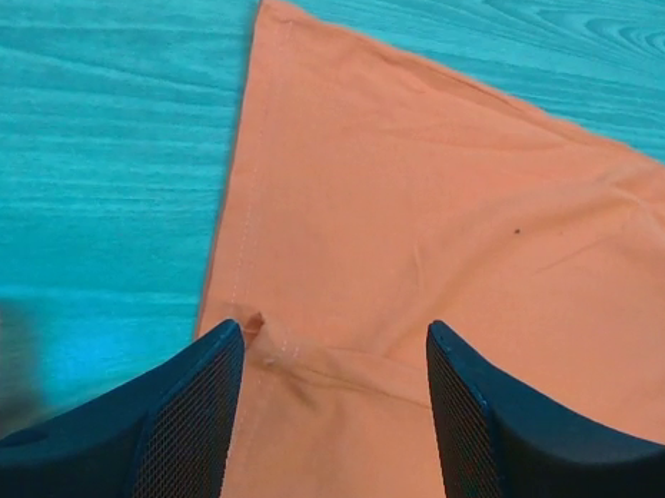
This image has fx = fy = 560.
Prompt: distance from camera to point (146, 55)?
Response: 27 centimetres.

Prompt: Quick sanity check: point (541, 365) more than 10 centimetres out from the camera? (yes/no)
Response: Yes.

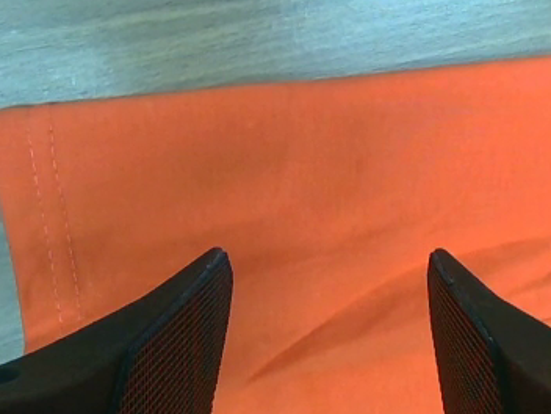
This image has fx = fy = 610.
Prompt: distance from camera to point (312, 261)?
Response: 22 centimetres.

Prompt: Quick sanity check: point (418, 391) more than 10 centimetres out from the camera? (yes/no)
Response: Yes.

